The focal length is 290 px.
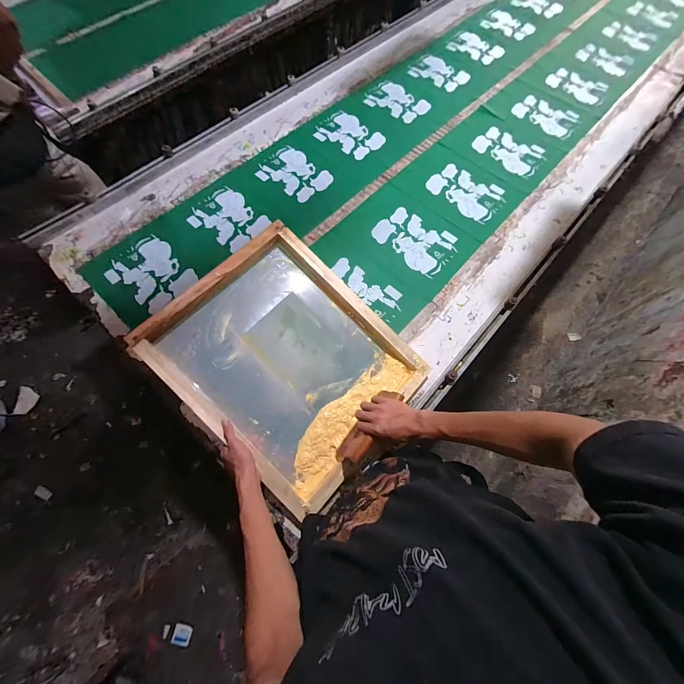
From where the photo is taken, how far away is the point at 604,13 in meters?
1.544

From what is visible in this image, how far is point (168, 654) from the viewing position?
3.645 feet

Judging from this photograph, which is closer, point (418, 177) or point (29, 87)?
point (418, 177)

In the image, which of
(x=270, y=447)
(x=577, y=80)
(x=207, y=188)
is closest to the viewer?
(x=270, y=447)

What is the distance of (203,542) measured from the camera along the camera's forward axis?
4.094ft

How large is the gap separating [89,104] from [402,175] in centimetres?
131.9

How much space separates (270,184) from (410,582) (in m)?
1.156

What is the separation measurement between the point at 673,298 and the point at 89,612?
257.5cm

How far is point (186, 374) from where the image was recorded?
26.24 inches

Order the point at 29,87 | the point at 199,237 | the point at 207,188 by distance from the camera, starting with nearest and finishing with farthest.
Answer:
the point at 199,237 → the point at 207,188 → the point at 29,87

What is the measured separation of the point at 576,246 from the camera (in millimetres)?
1939

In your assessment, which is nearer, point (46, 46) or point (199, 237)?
point (199, 237)

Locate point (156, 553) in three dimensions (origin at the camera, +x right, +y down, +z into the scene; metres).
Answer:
(-0.792, 0.905, 1.247)

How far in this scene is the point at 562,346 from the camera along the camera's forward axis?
5.260 feet

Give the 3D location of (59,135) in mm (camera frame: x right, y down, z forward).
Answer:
(-1111, -811, 1147)

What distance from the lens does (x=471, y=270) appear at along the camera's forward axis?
2.968 ft

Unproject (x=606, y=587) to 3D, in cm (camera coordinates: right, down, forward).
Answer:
(14.9, 13.8, 16.4)

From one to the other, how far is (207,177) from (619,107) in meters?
1.726

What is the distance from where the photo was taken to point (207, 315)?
0.707 meters

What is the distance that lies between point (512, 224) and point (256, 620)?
1194 mm

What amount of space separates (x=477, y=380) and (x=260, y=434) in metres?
1.242

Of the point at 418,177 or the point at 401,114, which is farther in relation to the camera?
the point at 401,114

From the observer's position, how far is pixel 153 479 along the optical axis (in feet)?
4.590
